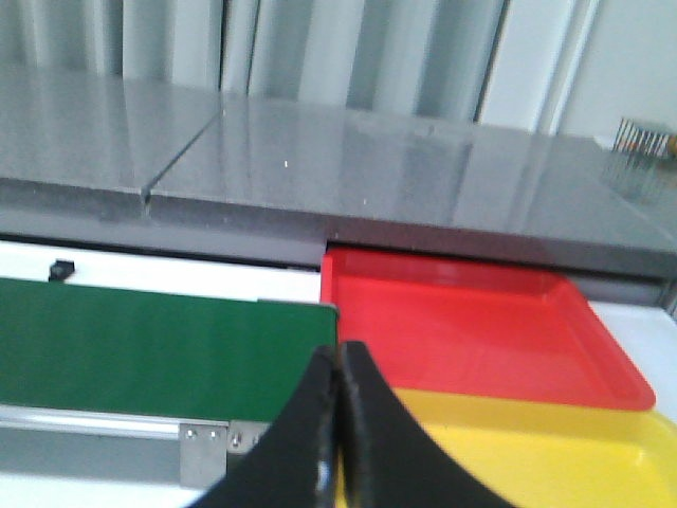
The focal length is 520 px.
Question: Compute the distance along the gripper's forward axis from the finger tips to the yellow tray at <529, 456>. Report lengths in centimeters. Roughly is fine. Format: JSON
Answer: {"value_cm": 26}

Question: Tell me how to nudge the arm so it's aiming right at the yellow tray at <529, 456>. Report lengths in centimeters. Roughly is fine. Format: JSON Count right and down as positive.
Answer: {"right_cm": 16, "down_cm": 26}

